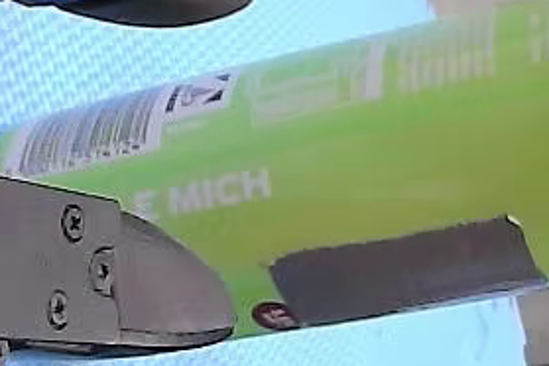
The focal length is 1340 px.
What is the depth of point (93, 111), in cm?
27.6
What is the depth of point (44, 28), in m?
0.32
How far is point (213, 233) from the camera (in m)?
0.26
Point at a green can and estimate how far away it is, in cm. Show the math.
Position in the image: (485, 154)
Edges: (312, 52), (362, 315)
Size in the image = √((362 - 312)² + (315 - 52)²) = 268 px
True size ≈ 5.2 cm
Distance from the camera = focal length · true size / size in the image = 1340 · 5.2 / 268 = 26.0 cm
